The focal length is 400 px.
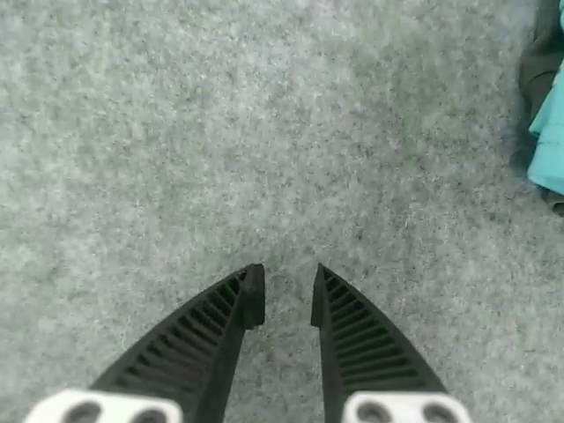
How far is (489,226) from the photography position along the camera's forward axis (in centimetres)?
15.6

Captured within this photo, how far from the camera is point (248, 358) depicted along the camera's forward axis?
0.13m

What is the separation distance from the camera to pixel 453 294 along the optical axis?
15.1 centimetres

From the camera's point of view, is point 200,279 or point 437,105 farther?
point 437,105

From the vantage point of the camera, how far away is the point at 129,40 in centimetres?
13.3

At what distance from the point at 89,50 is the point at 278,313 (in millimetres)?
107

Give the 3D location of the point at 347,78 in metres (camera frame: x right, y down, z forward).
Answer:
(0.021, -0.050, 0.148)

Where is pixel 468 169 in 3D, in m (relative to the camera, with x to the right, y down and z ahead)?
(0.069, -0.017, 0.156)

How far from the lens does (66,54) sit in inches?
5.05

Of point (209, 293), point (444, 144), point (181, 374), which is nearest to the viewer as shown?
point (181, 374)

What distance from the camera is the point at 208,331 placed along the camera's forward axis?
98 mm

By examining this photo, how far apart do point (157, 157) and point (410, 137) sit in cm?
9.2

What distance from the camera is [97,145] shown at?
0.13m

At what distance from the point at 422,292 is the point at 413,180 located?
0.138ft

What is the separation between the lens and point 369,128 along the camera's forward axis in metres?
0.15

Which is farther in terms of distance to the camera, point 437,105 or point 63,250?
point 437,105

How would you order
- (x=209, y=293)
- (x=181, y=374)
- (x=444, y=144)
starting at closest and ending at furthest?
(x=181, y=374)
(x=209, y=293)
(x=444, y=144)

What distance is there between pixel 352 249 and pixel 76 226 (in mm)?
92

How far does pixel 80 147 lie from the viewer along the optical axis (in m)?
0.13

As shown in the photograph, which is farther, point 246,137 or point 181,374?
point 246,137

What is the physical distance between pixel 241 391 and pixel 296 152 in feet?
0.27

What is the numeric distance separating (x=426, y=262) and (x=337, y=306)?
5.5cm

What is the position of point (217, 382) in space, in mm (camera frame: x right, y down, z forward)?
(-17, 38, 90)
